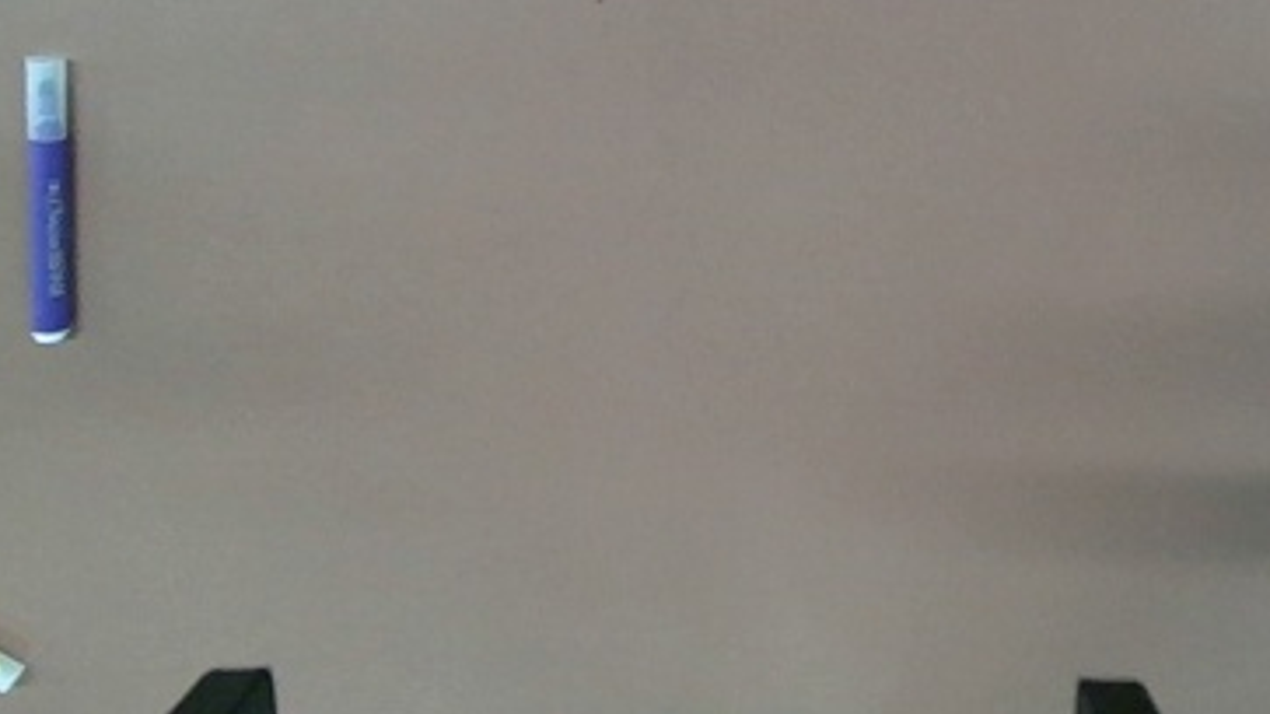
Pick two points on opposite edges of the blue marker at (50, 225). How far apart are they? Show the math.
Real size ≈ 12.6 cm
Edges: (46, 57), (54, 340)
Size in pixels = √((54 − 46)² + (340 − 57)²) = 283 px
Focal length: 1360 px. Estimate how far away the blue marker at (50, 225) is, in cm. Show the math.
Depth = focal length × real size ÷ size in pixels = 1360 × 12.6 ÷ 283 = 60.6 cm
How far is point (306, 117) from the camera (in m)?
0.581
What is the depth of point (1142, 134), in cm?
56.7
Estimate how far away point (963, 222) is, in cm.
58.1
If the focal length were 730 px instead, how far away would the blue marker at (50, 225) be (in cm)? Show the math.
Depth = focal length × real size ÷ size in pixels = 730 × 12.6 ÷ 283 = 32.5 cm
